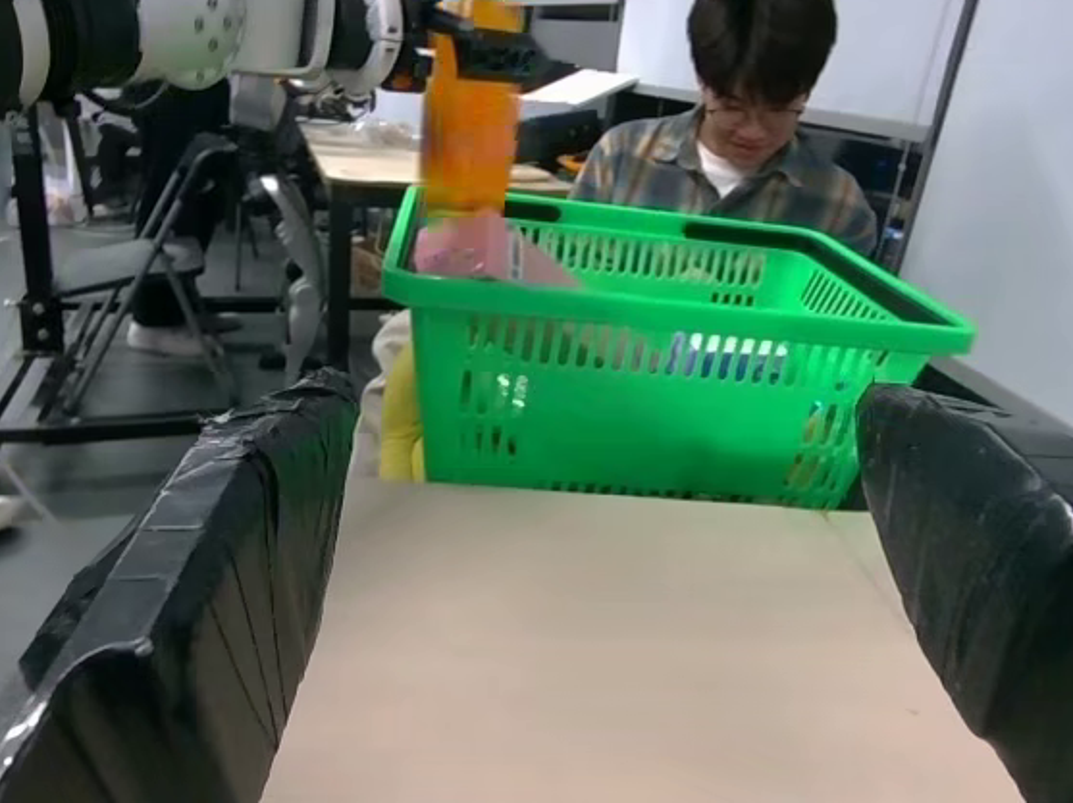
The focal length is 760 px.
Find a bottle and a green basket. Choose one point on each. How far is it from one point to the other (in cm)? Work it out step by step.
Bottle: pixel (469, 114), depth: about 49.0 cm
Green basket: pixel (627, 374), depth: about 53.3 cm
Offset across the image: about 20.1 cm
Depth offset = 53.3 - 49.0 = 4.3 cm
Distance = sqrt(offset across the image^2 + depth offset^2) = sqrt(20.1^2 + 4.3^2) = 20.6 cm
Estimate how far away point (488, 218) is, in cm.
52.6
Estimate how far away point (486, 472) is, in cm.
56.8
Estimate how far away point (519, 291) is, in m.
0.49
